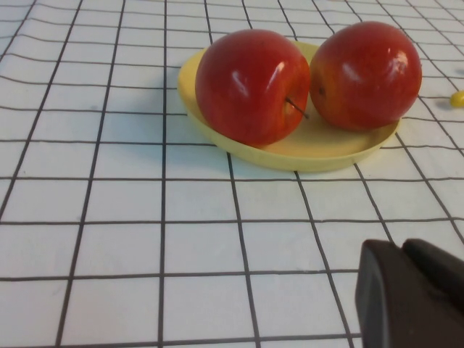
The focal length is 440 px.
Would you mind estimating how wide the apple at <251, 70> is? (in millimetres) Answer in JSON.
=> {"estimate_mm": 81}
distance camera the yellow plate
(in millimetres) Answer in JSON.
=> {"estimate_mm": 345}
The apple at <251, 70> is how far from the camera? (in millimetres) Answer in JSON.
=> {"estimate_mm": 287}
